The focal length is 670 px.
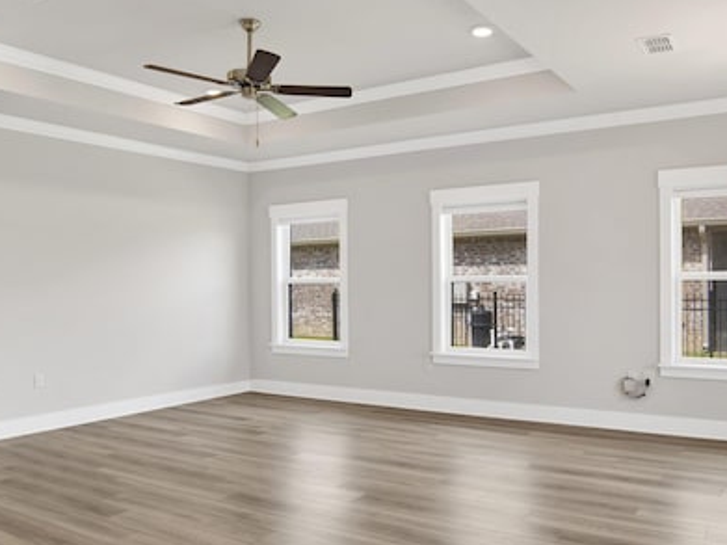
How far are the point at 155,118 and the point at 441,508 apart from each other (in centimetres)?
431

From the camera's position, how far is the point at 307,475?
4.48 meters

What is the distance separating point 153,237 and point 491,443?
4.00 m

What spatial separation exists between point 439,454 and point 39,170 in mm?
4230

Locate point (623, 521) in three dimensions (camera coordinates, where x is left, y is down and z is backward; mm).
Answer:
(-1362, 1303, -3399)

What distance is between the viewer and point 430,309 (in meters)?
6.64

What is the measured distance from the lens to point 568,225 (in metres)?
5.85

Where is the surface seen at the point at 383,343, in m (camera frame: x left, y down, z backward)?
(-0.22, 0.73, -6.98)

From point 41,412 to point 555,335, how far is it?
15.0 feet

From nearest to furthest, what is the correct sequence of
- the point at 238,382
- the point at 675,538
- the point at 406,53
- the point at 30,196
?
the point at 675,538, the point at 406,53, the point at 30,196, the point at 238,382

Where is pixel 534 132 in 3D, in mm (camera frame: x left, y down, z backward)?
(-1557, -1264, -6040)

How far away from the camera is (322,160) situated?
742cm

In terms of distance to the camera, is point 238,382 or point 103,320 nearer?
point 103,320

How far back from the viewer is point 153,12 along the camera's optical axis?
14.8 feet

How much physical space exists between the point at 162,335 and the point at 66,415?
121 cm

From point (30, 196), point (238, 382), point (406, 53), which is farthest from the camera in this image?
point (238, 382)

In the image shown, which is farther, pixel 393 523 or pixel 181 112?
pixel 181 112

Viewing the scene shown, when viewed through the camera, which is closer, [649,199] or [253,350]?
[649,199]

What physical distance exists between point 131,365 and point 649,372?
486 centimetres

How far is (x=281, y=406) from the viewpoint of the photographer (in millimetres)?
7009

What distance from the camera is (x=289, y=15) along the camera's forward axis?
4.51 m

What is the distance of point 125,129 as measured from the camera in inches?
250

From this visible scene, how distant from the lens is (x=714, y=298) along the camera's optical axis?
5.36 m
